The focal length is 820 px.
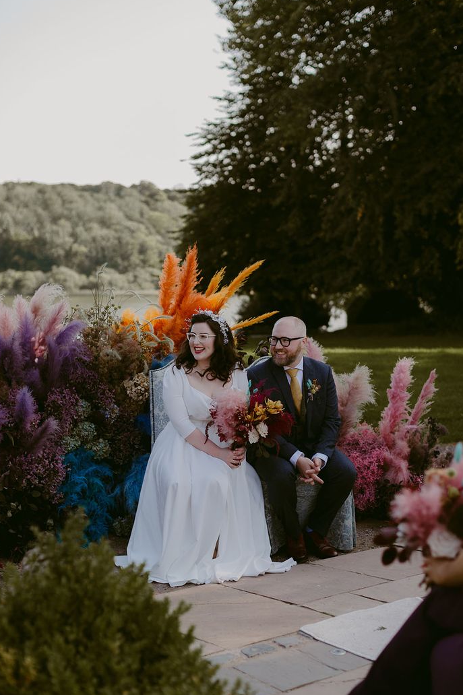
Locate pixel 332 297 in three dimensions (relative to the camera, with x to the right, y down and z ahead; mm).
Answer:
(3307, -1643, 26976)

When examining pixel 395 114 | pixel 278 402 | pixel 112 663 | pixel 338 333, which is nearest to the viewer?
pixel 112 663

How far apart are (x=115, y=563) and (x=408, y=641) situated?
3.12 metres

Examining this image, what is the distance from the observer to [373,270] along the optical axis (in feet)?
70.8

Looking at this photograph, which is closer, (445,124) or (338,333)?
(445,124)

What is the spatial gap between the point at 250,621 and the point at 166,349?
103 inches

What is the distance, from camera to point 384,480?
6.00 metres

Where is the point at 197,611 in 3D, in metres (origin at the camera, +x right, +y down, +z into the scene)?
(-0.17, 1.31, 4.11)

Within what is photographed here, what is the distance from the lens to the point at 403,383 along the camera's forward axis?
5952 millimetres

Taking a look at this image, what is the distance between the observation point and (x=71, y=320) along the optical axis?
5.77m

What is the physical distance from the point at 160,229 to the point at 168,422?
140ft

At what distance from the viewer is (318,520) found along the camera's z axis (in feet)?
17.5

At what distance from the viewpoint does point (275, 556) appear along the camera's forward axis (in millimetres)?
5286

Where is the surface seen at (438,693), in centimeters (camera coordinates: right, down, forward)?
(51, 85, 203)

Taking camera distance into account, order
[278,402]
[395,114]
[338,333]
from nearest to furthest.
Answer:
[278,402]
[395,114]
[338,333]

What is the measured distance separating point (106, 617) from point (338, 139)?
20.7 meters

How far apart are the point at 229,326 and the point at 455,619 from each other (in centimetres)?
341

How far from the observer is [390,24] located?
19.6m

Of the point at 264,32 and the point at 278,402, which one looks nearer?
the point at 278,402

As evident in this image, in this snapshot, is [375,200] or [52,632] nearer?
[52,632]

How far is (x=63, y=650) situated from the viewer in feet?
6.33

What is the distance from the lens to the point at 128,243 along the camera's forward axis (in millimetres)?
45648

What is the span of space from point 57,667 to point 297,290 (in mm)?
23763
